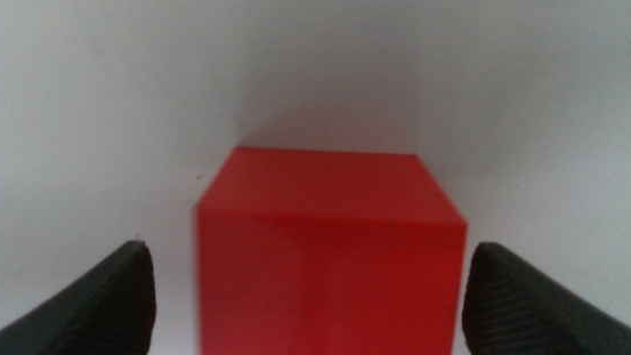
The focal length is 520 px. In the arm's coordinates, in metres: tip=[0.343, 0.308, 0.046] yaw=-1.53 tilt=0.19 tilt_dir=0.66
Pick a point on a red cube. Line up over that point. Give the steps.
Red cube: at (330, 247)
Where the gripper would land: (307, 286)
Error right in the picture ≈ 0.005 m
Error up in the picture ≈ 0.015 m
Picture right, in the arm's axes = (cos(yaw), sin(yaw)) = (cos(-1.53), sin(-1.53)) = (0.041, -0.999)
Picture up, in the arm's axes = (-sin(yaw), cos(yaw)) = (0.999, 0.041)
Move = error right × picture right + error up × picture up = 0.005 × (0.041, -0.999) + 0.015 × (0.999, 0.041) = (0.015, -0.004) m
New position = tip + move = (0.343, 0.308) + (0.015, -0.004) = (0.358, 0.304) m
Distance to move = √(0.015² + (-0.004)²) = 0.016 m
Lined up already (within 0.02 m)? 0.016 < 0.02, so yes
